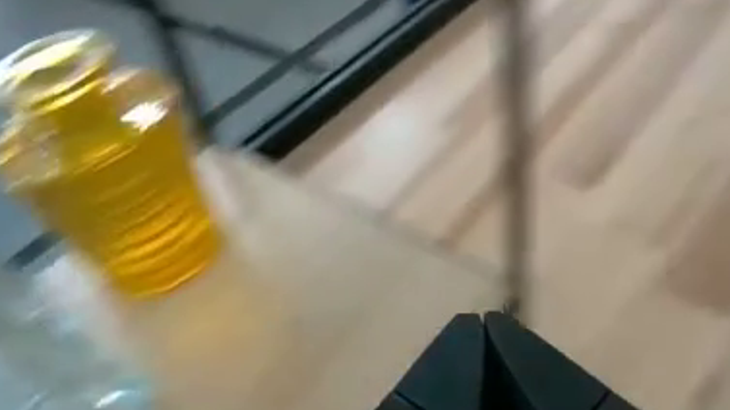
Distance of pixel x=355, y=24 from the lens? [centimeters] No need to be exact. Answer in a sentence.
The distance from the camera to pixel x=355, y=24 is 239 cm.

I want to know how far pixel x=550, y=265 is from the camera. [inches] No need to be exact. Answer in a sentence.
In camera coordinates, pixel x=550, y=265 has a depth of 12 in.

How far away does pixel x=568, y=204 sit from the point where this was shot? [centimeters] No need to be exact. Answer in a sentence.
Pixel x=568, y=204 lies at roughly 34 cm from the camera.

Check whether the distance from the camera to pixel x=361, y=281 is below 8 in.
no

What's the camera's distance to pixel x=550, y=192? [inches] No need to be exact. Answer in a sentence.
The depth of pixel x=550, y=192 is 14 in.

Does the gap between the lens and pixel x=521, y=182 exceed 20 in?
no

